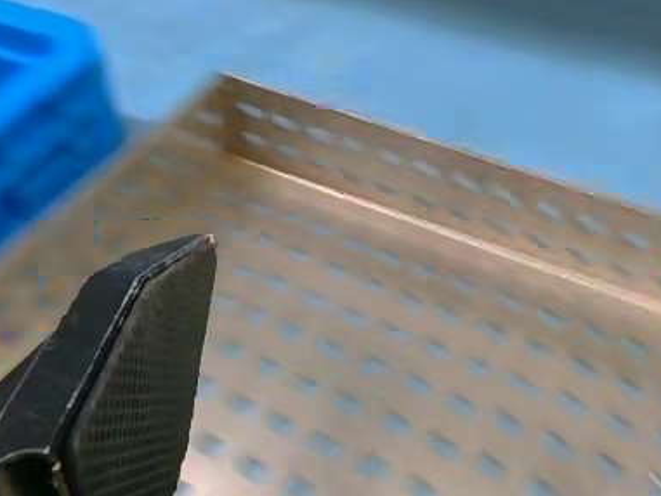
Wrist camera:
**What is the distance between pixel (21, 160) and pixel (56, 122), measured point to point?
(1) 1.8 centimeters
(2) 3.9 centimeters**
1

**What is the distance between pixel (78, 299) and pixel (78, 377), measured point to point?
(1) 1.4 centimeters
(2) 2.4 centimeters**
1

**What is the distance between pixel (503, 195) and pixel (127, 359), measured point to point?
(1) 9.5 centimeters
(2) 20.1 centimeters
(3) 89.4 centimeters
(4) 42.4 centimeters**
2

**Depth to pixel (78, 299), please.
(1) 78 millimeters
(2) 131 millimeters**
1

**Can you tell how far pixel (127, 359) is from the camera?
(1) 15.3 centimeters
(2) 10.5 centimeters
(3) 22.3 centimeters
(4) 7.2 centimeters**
4

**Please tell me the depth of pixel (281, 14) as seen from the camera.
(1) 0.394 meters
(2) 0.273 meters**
1

